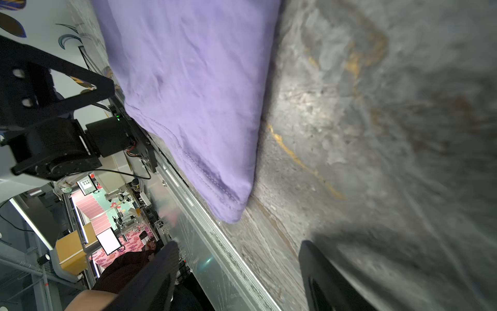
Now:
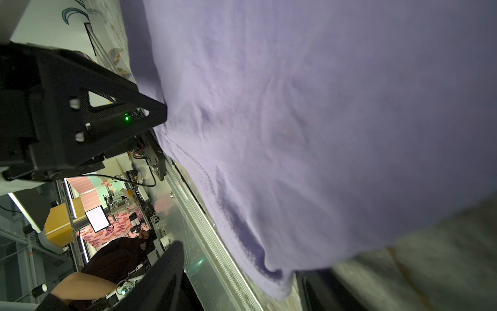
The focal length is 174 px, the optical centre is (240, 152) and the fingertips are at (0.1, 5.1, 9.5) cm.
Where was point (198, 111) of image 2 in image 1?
[155, 79]
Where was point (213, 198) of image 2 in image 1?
[180, 151]
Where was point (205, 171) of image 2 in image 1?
[173, 133]
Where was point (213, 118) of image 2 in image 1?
[164, 78]
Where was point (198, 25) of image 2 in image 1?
[141, 9]
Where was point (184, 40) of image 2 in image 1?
[135, 23]
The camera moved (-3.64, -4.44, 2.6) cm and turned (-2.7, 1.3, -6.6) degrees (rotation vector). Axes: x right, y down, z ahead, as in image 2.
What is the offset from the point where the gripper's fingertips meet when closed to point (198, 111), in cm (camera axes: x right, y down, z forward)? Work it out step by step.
Same point in image 1: (155, 79)
Lens distortion: small
Corrected for the turn = (155, 79) rotated by (2.7, -1.3, 6.6) degrees = (158, 58)
Shift in y = 58 - 111 = -53 px
Pixels from centre = 58 - 152 = -94 px
Depth = (focal length * move down - pixels from centre * move ahead) / shift = (174 * (-4.44) - (-94) * 2.6) / (-53) = (-772.56 - (-244.4)) / (-53) = -528.16 / (-53) = 10.0 cm
Right of the camera: about -2.4 cm
Down from the camera: about -2.2 cm
From the fingertips = (right, down, depth) - fingertips = (-2.4, -2.2, 10.0) - (0.1, 5.1, 9.5) = (-2.5, -7.3, 0.5) cm
Between the fingers? no
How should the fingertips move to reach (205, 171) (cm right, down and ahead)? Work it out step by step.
Same point in image 1: (173, 133)
Lens distortion: small
Corrected for the turn = (173, 133) rotated by (2.7, -1.3, 6.6) degrees = (171, 117)
Shift in y = 117 - 171 = -54 px
Pixels from centre = 117 - 152 = -35 px
Depth = (focal length * move down - pixels from centre * move ahead) / shift = (174 * (-4.44) - (-35) * 2.6) / (-54) = (-772.56 - (-91)) / (-54) = -681.56 / (-54) = 12.6 cm
Right of the camera = (x - centre x) * depth / focal length = (205 - 240) * 12.6 / 174 = -2.5 cm
Down from the camera = (y - centre y) * depth / focal length = (171 - 152) * 12.6 / 174 = 1.4 cm
From the fingertips = (right, down, depth) - fingertips = (-2.5, 1.4, 12.6) - (0.1, 5.1, 9.5) = (-2.6, -3.7, 3.1) cm
Between the fingers? no
